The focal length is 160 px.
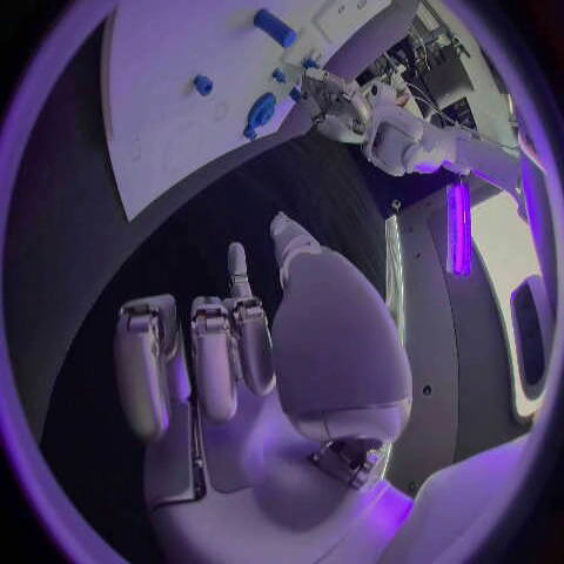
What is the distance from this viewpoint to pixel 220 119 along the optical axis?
163 millimetres

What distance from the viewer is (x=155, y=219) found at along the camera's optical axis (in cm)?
21.5

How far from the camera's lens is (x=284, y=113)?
0.300 metres

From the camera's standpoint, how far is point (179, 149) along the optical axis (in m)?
0.145

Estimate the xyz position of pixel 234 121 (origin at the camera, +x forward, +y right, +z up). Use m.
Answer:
(0.193, -0.069, 0.201)

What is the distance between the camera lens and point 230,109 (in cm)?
16.3

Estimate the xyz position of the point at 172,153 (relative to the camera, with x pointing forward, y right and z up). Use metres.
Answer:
(0.139, -0.126, 0.123)

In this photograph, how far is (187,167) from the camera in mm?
186

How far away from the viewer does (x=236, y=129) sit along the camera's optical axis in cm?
21.8

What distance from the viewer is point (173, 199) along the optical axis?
23.0cm

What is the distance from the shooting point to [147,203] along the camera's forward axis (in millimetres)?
157

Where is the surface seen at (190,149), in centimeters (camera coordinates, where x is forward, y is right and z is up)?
(16.4, -11.7, 14.2)

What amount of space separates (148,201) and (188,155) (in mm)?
73

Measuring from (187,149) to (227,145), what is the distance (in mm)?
98
